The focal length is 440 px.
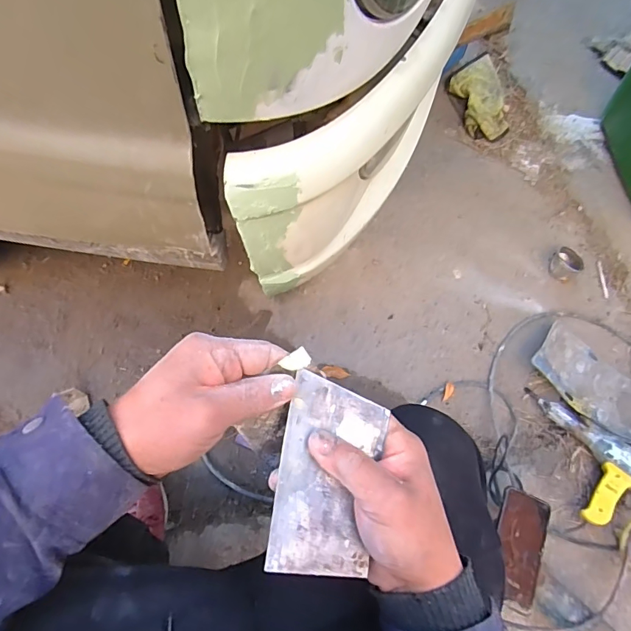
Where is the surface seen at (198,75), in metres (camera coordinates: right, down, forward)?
(-0.077, -0.158, 0.287)

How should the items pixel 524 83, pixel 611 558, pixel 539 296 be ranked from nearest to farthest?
pixel 611 558 < pixel 539 296 < pixel 524 83

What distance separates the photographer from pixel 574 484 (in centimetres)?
78.3

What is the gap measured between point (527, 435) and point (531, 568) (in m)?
0.276

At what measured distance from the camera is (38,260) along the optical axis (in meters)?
0.945

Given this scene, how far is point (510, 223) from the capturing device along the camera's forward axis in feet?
3.436

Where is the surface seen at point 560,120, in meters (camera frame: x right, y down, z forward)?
(0.656, -0.520, 1.165)

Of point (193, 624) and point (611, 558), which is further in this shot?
point (611, 558)

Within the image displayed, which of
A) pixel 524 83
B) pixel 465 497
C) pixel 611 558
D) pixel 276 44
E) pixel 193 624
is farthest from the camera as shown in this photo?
pixel 524 83

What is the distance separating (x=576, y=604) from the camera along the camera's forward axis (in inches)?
26.05

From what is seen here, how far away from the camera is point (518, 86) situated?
1.209 metres

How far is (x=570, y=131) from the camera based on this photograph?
3.774ft

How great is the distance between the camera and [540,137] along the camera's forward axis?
1151 mm

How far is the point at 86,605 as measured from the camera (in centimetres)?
32.8

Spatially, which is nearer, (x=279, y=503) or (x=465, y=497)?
(x=279, y=503)

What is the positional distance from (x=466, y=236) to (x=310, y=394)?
32.39 inches

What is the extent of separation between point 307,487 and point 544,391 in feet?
2.462

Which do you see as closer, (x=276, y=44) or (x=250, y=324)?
(x=276, y=44)

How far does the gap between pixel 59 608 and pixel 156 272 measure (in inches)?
28.74

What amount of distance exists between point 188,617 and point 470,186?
1.048m

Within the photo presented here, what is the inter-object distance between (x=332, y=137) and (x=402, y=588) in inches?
14.28

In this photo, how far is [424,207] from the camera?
1049 millimetres

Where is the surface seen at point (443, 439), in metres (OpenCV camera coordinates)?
(0.149, 0.144, 0.508)
